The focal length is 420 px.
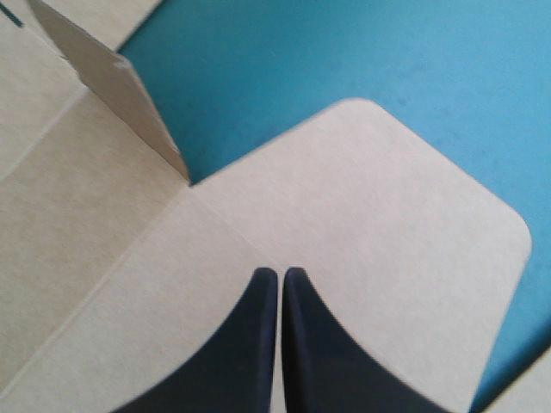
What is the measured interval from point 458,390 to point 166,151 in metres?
0.19

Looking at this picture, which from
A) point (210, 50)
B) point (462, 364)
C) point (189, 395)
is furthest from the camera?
point (210, 50)

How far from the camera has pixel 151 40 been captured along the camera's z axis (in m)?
0.26

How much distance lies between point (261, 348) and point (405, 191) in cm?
17.0

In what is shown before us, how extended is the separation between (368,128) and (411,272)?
0.264ft

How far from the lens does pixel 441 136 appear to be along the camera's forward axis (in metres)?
0.23

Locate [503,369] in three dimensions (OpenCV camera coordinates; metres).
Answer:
(0.114, 0.091, 0.214)

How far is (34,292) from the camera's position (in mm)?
246

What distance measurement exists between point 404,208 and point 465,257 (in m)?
0.04

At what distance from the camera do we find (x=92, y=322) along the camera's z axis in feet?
0.79

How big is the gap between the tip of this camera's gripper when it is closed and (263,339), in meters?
0.04

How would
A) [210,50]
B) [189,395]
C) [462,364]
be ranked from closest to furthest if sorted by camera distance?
[189,395], [462,364], [210,50]

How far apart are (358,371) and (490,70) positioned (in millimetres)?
214

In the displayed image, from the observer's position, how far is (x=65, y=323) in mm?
242

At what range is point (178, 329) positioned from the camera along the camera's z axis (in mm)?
234

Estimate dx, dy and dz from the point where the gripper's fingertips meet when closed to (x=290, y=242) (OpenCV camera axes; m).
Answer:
(0.008, -0.002, 0.110)

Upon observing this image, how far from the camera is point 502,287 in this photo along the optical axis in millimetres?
218

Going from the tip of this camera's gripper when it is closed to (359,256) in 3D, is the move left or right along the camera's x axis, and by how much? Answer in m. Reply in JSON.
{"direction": "right", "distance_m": 0.044}

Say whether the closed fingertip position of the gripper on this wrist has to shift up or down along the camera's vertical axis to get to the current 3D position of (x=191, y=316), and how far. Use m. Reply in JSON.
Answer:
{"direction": "down", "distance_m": 0.039}

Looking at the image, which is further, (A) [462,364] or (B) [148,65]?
(B) [148,65]

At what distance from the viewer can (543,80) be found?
22.9cm

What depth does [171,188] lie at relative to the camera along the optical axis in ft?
0.80

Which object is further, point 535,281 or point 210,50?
point 210,50

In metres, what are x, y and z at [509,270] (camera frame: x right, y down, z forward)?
(0.120, 0.043, 0.219)

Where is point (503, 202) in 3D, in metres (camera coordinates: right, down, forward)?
(0.119, 0.008, 0.223)

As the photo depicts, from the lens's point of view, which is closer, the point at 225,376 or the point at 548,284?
the point at 225,376
